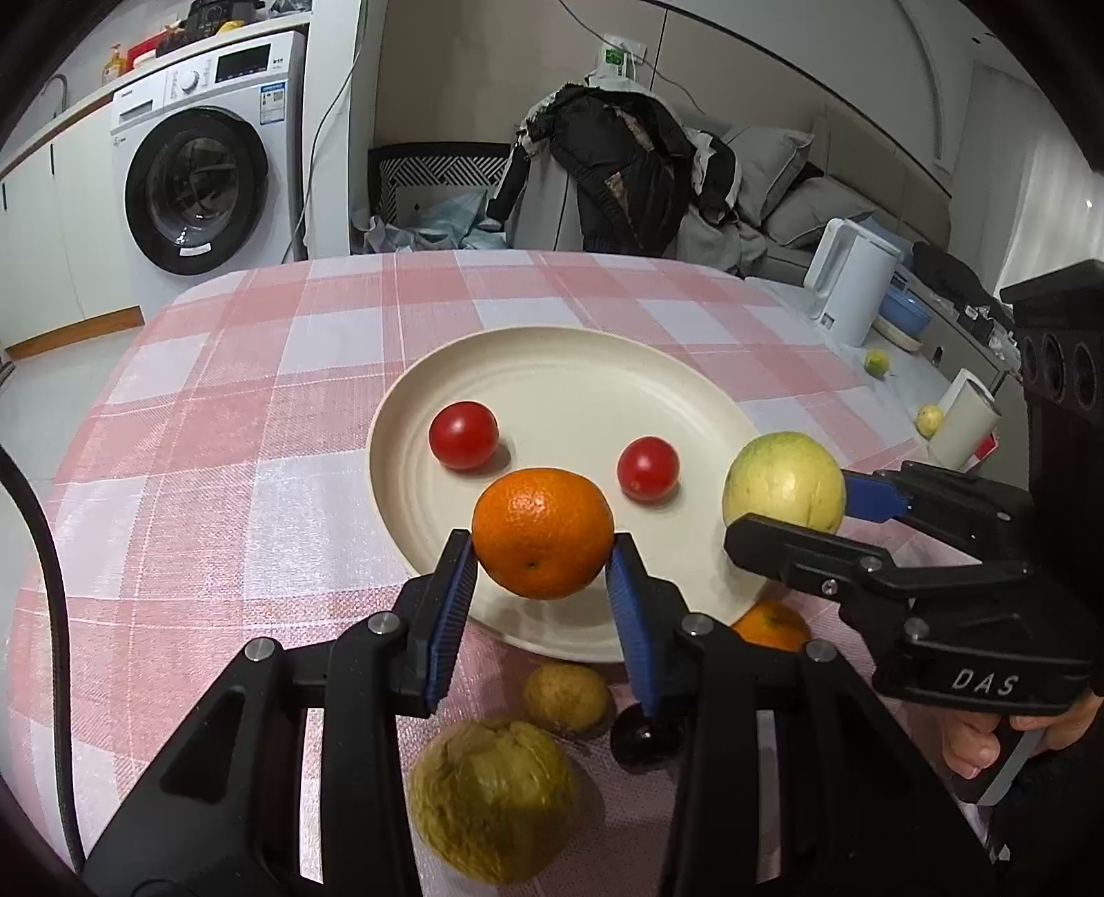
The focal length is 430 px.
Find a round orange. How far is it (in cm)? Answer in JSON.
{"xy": [542, 524], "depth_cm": 10.5}
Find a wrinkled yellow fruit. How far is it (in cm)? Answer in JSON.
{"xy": [787, 477], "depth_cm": 12.1}
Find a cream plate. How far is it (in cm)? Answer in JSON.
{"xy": [569, 397], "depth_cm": 23.8}
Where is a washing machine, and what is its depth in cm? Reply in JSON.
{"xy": [220, 203], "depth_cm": 83.1}
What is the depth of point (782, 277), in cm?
108.2
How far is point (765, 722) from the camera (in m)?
0.12
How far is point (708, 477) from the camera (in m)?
0.21
